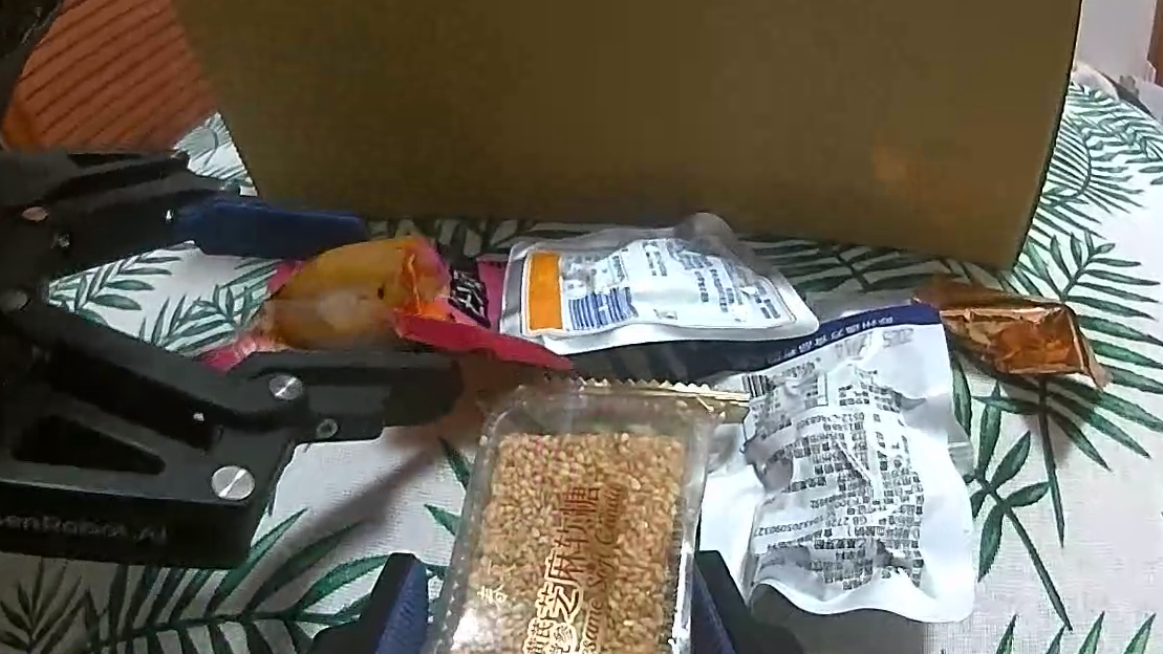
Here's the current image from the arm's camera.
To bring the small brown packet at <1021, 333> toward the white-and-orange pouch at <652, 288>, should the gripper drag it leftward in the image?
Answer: Yes
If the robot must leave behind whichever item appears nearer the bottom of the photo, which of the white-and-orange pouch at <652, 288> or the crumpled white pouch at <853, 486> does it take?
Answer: The white-and-orange pouch
